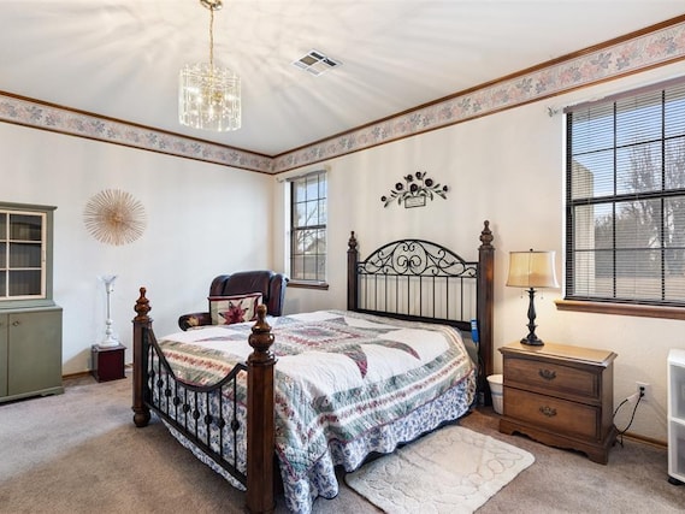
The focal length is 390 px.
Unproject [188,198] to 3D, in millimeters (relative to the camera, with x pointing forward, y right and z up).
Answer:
(4779, -1886, 723)

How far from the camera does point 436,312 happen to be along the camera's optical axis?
367 centimetres

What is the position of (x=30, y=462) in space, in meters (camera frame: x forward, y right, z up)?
(2.31, -1.83, -1.21)

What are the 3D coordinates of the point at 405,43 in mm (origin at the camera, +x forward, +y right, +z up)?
(2716, 439, 1493)

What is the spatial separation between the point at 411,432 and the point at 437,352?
586mm

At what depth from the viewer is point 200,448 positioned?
215 centimetres

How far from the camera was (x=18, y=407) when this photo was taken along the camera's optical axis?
3180 mm

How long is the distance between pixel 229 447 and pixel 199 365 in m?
0.51

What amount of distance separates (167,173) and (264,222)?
1.40 metres

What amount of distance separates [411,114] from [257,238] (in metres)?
2.71

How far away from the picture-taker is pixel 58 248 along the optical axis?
3.86m

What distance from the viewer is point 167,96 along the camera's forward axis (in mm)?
3608

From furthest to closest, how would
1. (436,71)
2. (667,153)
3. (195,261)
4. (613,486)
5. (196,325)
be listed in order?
(195,261) > (196,325) > (436,71) > (667,153) > (613,486)

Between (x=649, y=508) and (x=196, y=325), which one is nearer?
(x=649, y=508)

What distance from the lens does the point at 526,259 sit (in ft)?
8.96

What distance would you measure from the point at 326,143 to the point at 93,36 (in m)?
2.65

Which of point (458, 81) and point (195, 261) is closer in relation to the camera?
point (458, 81)

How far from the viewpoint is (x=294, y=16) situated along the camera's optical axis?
2.40 m

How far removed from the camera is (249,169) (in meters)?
5.35

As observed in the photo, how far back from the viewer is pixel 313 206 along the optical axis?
5165 mm

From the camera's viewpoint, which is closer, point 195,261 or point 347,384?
point 347,384

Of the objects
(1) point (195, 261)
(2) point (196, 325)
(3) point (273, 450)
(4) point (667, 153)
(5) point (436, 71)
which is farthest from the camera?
(1) point (195, 261)

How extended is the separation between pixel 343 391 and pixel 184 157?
385cm
